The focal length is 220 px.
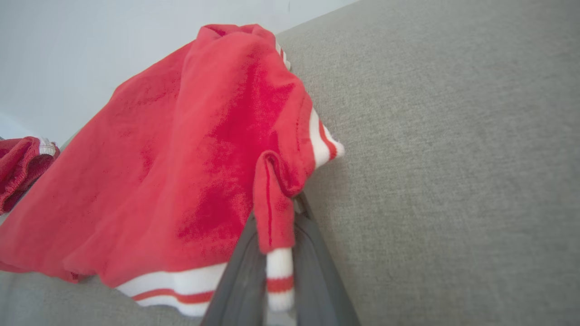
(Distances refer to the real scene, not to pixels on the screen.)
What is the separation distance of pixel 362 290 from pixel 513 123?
111 mm

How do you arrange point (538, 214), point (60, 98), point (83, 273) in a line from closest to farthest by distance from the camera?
point (538, 214)
point (83, 273)
point (60, 98)

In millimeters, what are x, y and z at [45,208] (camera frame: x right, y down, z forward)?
(-232, 26, 196)

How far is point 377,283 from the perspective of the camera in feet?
0.31

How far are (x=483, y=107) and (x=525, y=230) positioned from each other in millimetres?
68

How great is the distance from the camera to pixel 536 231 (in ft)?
0.27

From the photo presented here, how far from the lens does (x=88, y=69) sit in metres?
0.61

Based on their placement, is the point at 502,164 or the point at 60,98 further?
the point at 60,98

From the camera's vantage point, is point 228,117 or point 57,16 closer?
point 228,117

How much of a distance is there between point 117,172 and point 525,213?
0.949 ft

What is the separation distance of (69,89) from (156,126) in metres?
0.77

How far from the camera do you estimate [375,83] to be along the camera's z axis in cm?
15.6

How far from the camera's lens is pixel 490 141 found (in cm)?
10.6

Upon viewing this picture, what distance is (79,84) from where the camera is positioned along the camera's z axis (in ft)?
2.13

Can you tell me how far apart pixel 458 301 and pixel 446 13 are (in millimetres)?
221

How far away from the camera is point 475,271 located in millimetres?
85

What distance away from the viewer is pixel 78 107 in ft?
2.34

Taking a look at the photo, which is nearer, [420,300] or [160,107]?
[420,300]

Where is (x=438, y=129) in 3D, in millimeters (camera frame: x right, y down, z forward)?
(80, -28, 119)

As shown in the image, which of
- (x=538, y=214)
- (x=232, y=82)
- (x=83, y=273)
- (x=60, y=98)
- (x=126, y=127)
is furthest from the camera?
(x=60, y=98)

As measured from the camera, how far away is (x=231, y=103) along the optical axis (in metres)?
0.12

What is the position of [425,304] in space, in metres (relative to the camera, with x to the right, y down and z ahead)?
(0.053, 0.049, 0.086)

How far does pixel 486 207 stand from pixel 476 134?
40 mm
